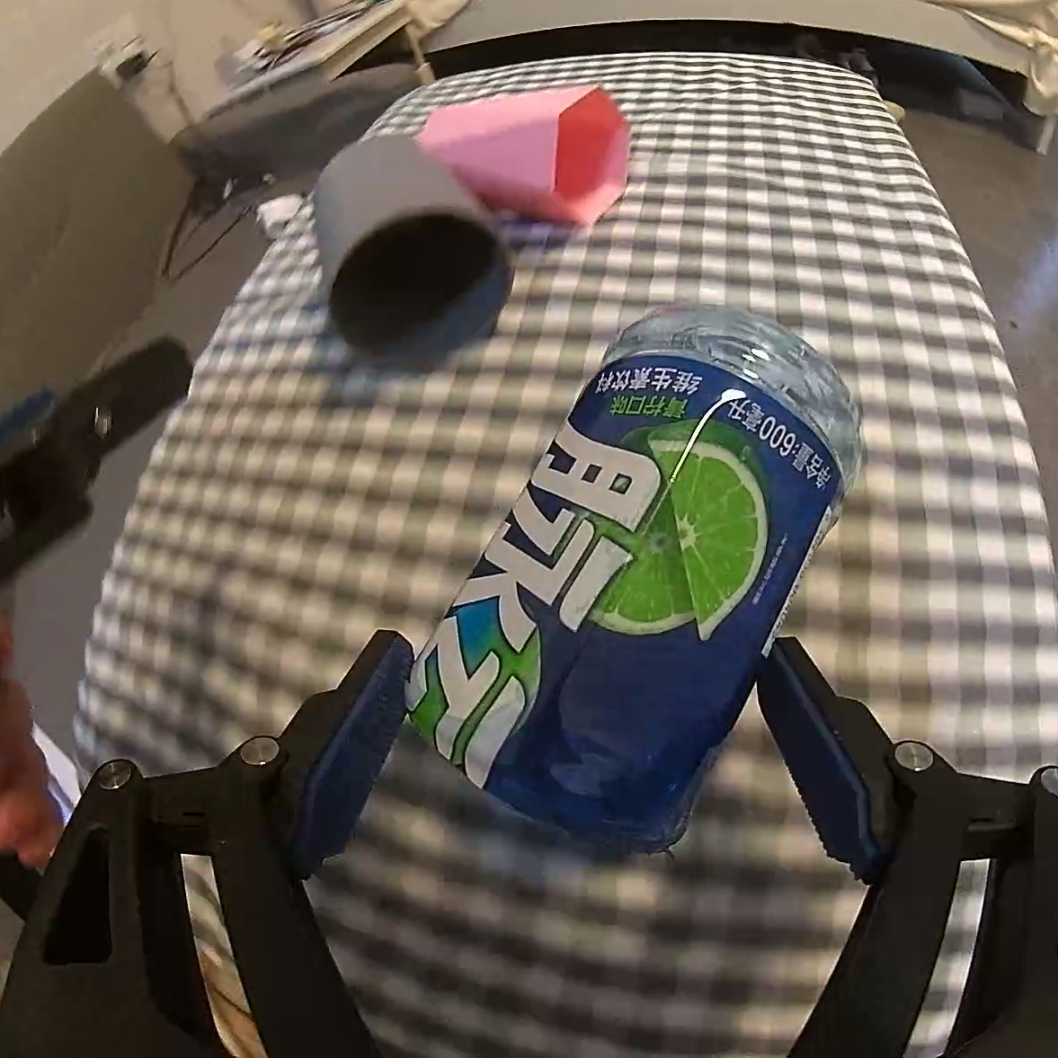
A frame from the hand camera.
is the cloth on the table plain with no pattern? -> no, it's checkered
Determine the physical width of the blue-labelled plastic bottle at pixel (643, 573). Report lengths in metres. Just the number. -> 0.055
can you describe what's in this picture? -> a black gripper with blue pads is around a drink bottle with a lime on its label, over a checkered cloth with a grey cup and a pink paper-like container further back.
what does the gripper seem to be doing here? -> picking up or placing a bottle
